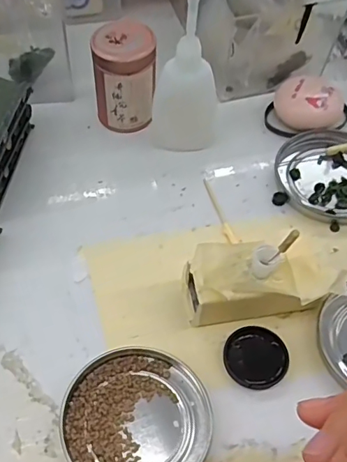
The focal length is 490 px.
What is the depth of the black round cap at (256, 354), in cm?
27.8
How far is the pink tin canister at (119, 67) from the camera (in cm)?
35.2
